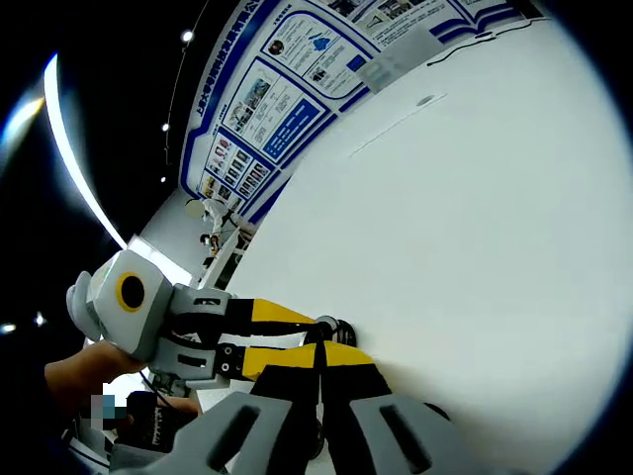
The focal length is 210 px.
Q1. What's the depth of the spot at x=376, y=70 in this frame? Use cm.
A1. 66.3

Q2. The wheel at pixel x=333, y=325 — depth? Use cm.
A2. 13.5

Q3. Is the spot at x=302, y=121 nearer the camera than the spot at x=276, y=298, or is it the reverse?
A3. spot at x=276, y=298

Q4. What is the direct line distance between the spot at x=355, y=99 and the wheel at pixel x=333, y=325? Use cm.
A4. 221.6

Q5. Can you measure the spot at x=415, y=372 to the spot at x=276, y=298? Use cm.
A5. 22.3

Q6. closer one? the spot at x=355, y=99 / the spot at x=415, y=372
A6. spot at x=415, y=372

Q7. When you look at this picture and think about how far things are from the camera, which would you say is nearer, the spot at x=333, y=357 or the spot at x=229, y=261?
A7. spot at x=333, y=357

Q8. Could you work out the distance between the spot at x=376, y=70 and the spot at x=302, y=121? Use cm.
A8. 162.2

